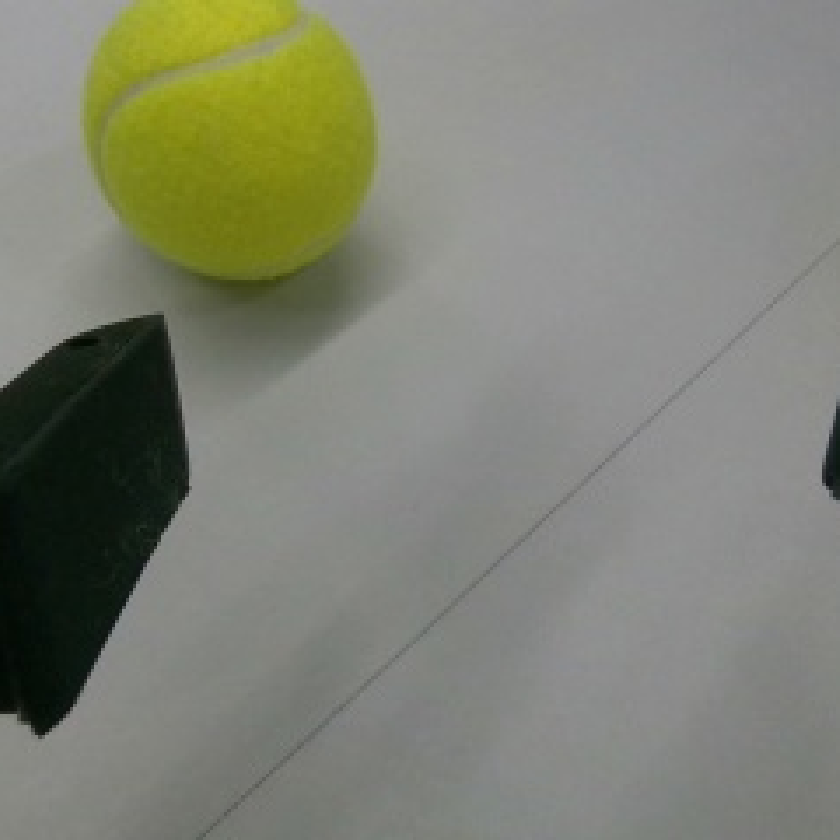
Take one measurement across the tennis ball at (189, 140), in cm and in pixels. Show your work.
Real span ≈ 6.1 cm
Edge pixels: (89, 140), (376, 140)
Apparent span = 376 − 89 = 287 px
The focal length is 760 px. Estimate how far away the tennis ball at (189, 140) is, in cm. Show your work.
Depth = focal length × real span ÷ apparent span = 760 × 6.1 ÷ 287 = 16.2 cm
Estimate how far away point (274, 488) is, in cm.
17.0
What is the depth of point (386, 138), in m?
0.235
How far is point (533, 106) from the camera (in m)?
0.252
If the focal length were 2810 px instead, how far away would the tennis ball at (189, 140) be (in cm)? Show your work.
Depth = focal length × real span ÷ apparent span = 2810 × 6.1 ÷ 287 = 59.7 cm
